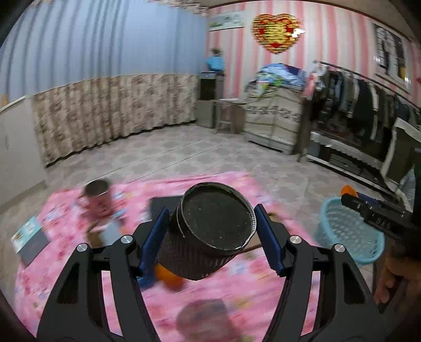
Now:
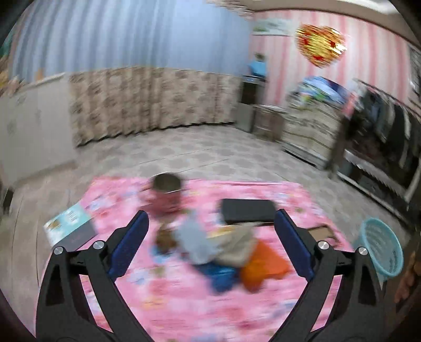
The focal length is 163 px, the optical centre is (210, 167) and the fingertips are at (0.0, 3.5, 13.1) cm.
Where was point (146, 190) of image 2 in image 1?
[82, 197]
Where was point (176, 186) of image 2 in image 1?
[103, 190]
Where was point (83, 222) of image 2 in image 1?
[36, 231]
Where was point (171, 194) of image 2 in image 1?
[98, 197]
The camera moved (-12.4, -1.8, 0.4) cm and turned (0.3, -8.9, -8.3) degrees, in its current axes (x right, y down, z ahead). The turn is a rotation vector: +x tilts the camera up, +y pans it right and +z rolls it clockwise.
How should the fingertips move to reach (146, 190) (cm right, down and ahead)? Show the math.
In image 1: (82, 197)
Lens distortion: too large to triangulate
Depth ≈ 34.6 cm
Right of the camera ≈ -14.3 cm
Down from the camera ≈ 5.2 cm
From the fingertips = (right, down, depth) - fingertips = (-14.3, 5.2, 34.6) - (0.0, 3.5, 13.1) = (-14.3, 1.7, 21.5) cm
Between the fingers? no
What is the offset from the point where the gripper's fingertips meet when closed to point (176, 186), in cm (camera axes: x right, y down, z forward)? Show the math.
In image 1: (103, 190)
Lens distortion: too large to triangulate
Depth ≈ 36.2 cm
Right of the camera ≈ -7.8 cm
Down from the camera ≈ 4.4 cm
From the fingertips = (right, down, depth) - fingertips = (-7.8, 4.4, 36.2) - (0.0, 3.5, 13.1) = (-7.8, 0.9, 23.1) cm
Between the fingers? no
